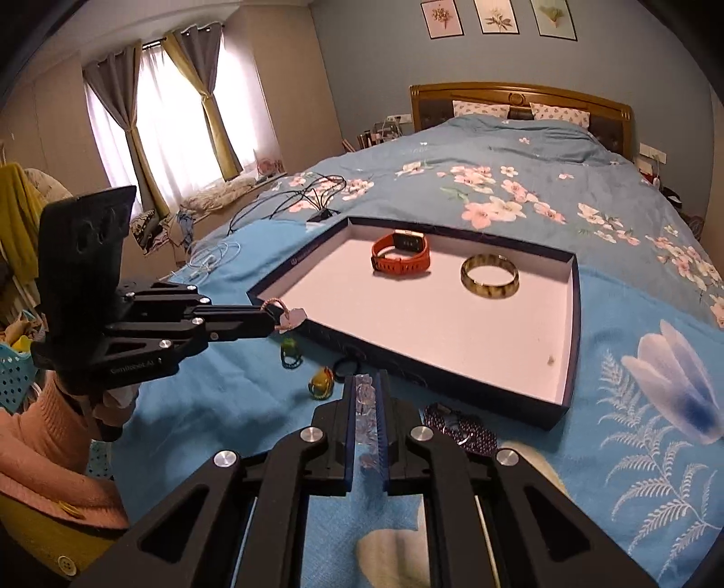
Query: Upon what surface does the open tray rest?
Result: A bed with blue floral bedding
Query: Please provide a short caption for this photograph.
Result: Robotic grippers sorting accessories in a bedroom
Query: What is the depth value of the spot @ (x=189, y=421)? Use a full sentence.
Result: The spot @ (x=189, y=421) has a depth from the camera of 199 mm.
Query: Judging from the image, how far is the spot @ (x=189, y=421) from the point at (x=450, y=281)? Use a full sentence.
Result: Measured point to point, the spot @ (x=189, y=421) and the point at (x=450, y=281) are 285 mm apart.
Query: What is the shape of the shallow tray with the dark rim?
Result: Rectangular
